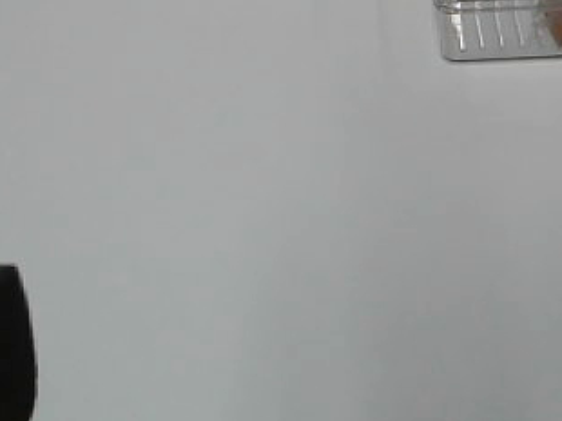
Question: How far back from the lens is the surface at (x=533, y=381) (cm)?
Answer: 37.1 centimeters

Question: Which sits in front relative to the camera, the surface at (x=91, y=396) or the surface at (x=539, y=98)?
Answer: The surface at (x=91, y=396)

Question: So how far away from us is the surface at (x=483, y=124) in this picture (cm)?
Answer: 44.4 centimeters

